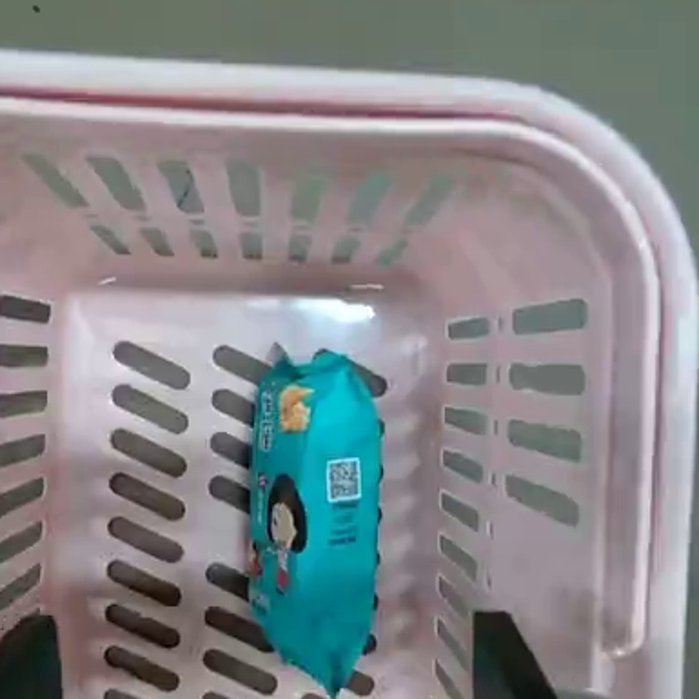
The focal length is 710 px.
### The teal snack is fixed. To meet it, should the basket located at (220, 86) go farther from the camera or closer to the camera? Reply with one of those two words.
Farther

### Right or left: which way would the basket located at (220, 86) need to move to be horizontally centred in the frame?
Right

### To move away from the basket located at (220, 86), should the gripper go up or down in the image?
Down

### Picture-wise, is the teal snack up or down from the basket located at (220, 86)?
Down

